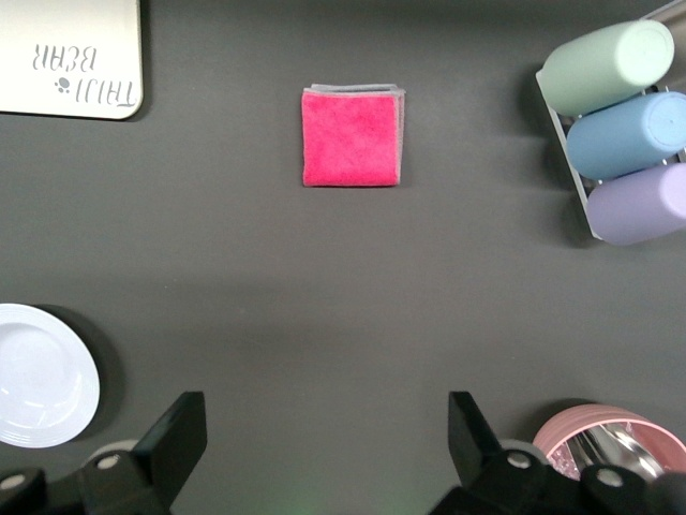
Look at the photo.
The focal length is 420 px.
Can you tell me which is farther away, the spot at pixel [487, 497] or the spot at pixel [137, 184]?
spot at pixel [137, 184]
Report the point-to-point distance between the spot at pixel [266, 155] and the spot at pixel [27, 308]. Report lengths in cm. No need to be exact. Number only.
39
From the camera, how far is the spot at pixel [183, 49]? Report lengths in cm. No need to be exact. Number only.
51
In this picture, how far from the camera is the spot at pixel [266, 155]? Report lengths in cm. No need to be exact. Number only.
53
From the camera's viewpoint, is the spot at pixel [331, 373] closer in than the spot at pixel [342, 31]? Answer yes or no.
No.
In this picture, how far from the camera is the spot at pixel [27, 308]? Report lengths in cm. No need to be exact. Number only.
56
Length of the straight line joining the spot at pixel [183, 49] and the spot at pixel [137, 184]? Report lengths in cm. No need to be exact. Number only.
18
